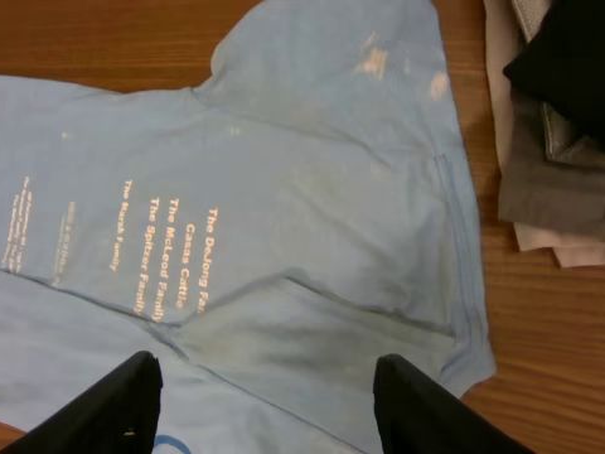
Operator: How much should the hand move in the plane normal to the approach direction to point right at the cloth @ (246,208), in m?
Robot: The sideways and vertical offset from the gripper's axis to the cloth @ (246,208) is 0.019 m to the left and 0.064 m down.
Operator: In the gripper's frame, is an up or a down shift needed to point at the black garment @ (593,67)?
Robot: To aim directly at the black garment @ (593,67), the end effector must shift, in its own frame, up.
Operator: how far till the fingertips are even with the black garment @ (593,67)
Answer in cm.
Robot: The gripper's remaining advance to be level with the black garment @ (593,67) is 12.3 cm.
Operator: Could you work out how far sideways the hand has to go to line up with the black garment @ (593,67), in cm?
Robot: Laterally, the black garment @ (593,67) lies away from the gripper tips by 14.5 cm to the right.
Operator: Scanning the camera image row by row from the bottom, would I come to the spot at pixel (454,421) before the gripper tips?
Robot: Yes.
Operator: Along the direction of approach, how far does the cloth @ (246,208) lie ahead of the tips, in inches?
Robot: Depth-wise, along the approach, the cloth @ (246,208) lies in front of the fingers by 10.2 in.
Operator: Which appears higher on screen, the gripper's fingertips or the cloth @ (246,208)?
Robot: In the photo, the cloth @ (246,208) appears higher than the gripper's fingertips.
